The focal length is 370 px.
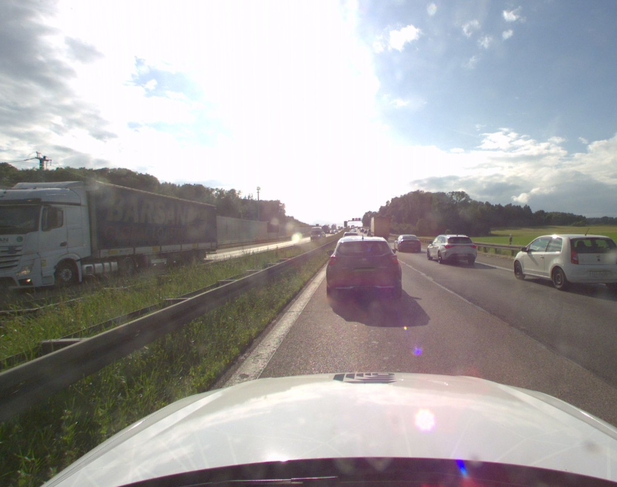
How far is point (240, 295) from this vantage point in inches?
299

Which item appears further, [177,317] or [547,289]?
[547,289]

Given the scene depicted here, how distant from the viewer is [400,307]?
7.53 m

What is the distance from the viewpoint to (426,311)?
6973 millimetres

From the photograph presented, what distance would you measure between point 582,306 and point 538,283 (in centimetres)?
351

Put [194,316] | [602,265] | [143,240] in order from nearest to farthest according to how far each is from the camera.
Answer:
[194,316] → [602,265] → [143,240]

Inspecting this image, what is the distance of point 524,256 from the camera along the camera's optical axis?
10990 mm

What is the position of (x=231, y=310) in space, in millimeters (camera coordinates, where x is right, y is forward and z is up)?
(-1154, 6083, -1026)

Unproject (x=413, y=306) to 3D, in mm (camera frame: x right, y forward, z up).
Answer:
(2227, 7619, -1296)

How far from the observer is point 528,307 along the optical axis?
694cm

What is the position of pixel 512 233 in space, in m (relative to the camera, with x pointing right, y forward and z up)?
(12.34, 21.04, 0.59)

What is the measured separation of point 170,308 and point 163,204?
60.7 ft

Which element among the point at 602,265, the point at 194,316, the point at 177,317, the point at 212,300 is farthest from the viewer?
the point at 602,265

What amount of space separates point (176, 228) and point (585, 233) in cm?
2045

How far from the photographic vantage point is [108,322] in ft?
13.8

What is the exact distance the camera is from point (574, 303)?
726cm

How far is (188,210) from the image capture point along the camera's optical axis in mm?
24869

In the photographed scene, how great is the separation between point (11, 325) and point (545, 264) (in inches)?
439

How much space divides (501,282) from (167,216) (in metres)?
17.9

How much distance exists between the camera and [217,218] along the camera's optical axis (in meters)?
29.8

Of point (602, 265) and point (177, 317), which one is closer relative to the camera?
point (177, 317)

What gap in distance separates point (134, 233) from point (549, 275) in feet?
57.0

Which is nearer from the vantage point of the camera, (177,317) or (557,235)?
(177,317)
